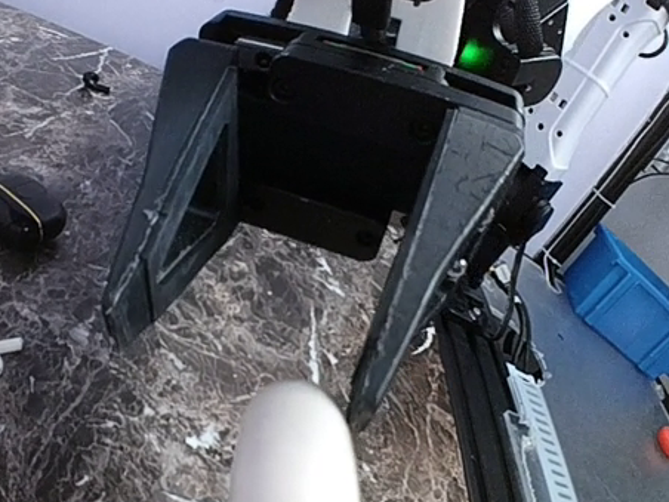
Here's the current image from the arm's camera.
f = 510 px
Is the point at (x=384, y=172) nearer the camera than the point at (x=67, y=131), or is it the reverse? The point at (x=384, y=172) is in front.
How far into the scene is the point at (x=666, y=181), counting from the camera in millimeters? 900 millimeters from the camera.
Depth of the point at (x=88, y=360) from the viewer in millimeters? Depth: 214 millimeters.
From the camera's point of view, is the point at (x=535, y=225) more than 200 millimeters away? (Y/N) Y.
What's the distance to the point at (x=71, y=55) from the camera position in millimeters? Its depth is about 466 millimeters.
